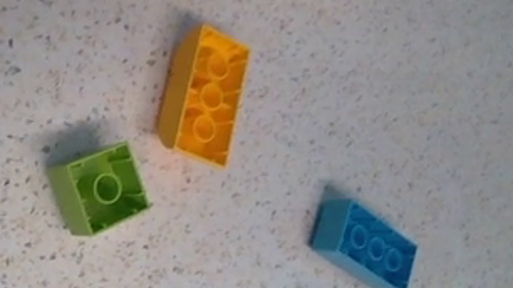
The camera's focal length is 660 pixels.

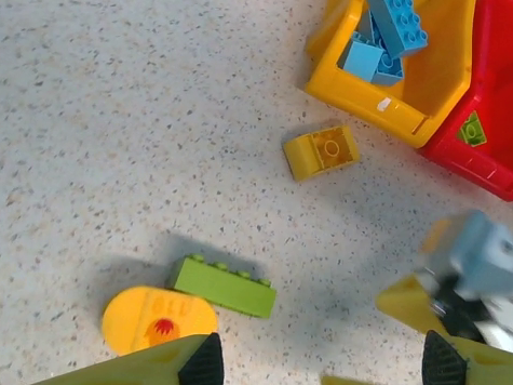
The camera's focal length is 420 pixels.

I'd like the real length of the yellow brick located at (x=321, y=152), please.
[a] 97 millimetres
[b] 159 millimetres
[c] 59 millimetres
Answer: c
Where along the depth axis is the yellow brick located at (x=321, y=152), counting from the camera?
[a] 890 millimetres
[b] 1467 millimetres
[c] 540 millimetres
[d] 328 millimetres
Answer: d
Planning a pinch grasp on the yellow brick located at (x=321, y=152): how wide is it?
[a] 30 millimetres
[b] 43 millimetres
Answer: a
